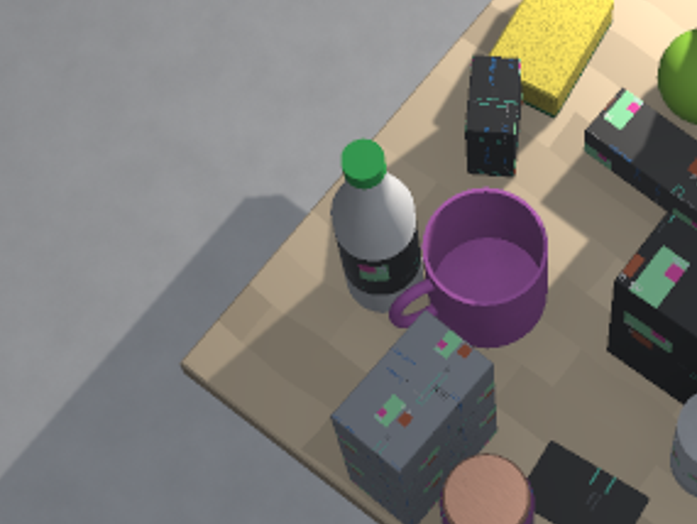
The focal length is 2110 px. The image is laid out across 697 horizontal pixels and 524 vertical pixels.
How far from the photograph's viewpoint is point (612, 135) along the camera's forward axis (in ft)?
5.309

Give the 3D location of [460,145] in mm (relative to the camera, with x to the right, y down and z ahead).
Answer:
(89, -92, 1671)

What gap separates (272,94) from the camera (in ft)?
8.432

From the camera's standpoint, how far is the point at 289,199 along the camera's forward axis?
2.520m

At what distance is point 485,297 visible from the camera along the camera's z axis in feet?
5.317

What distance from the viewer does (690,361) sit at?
1484mm

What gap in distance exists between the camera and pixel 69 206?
2.539 meters

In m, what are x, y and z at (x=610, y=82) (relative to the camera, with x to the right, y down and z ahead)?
(0.210, -0.144, 1.680)

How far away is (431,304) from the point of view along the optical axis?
159.7 centimetres

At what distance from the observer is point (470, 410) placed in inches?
57.65

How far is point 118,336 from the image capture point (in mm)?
2477
